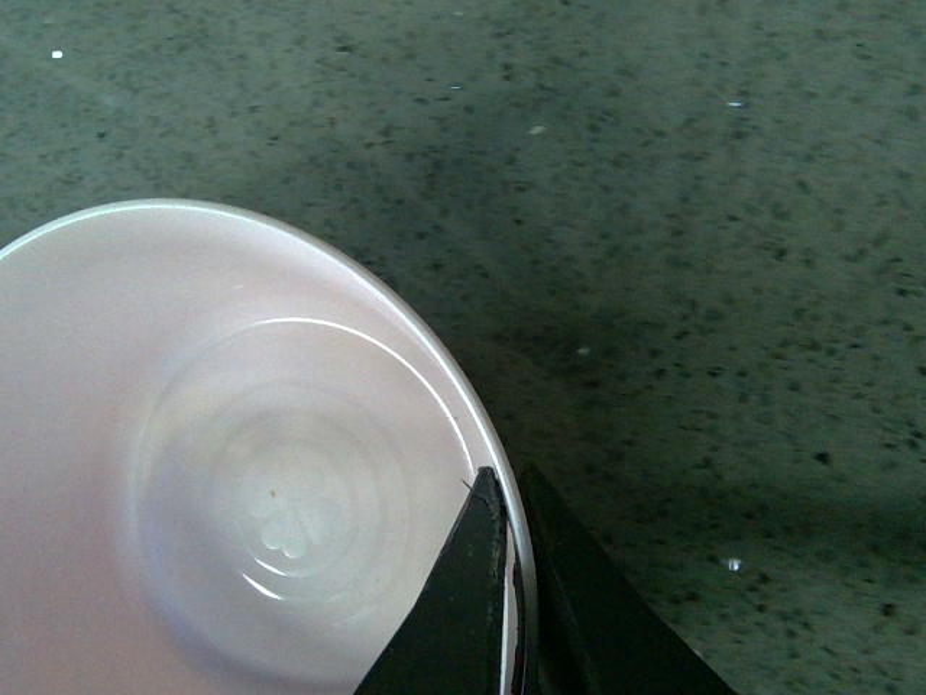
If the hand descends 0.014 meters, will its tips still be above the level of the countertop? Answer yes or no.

Yes.

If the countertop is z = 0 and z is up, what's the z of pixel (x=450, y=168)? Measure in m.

0.00 meters.

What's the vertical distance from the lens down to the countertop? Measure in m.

0.13 meters.

